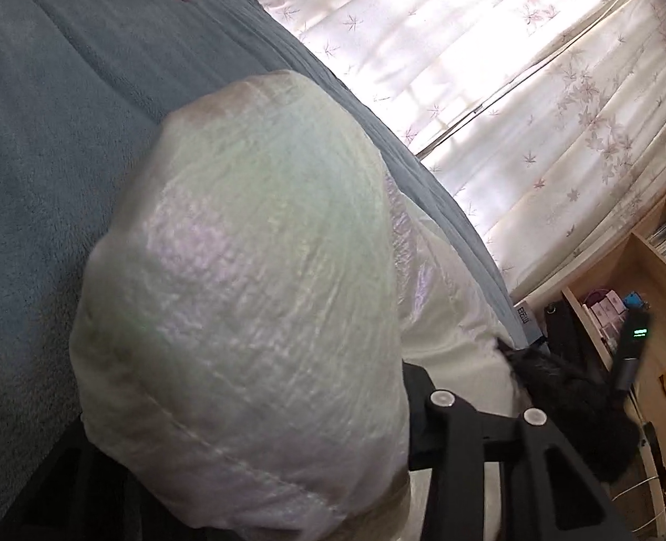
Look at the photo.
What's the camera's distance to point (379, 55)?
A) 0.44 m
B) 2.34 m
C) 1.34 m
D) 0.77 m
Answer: C
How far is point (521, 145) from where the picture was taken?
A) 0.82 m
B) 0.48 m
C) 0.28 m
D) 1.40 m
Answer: D
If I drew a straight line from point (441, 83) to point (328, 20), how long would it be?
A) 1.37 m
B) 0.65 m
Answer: B
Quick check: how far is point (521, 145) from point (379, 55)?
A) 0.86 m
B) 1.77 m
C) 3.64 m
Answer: A
